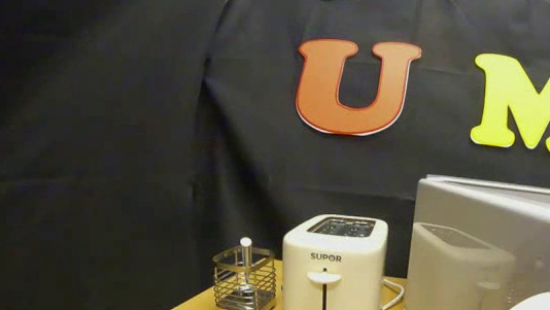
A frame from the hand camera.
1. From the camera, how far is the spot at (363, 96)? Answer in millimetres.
815 millimetres.
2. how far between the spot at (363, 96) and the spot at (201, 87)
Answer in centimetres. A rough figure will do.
44 centimetres.
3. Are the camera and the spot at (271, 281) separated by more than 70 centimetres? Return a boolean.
False
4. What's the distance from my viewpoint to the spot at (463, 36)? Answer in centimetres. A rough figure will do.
75 centimetres.
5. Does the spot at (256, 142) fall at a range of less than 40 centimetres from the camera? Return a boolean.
False
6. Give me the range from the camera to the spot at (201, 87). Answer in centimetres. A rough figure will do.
89 centimetres.
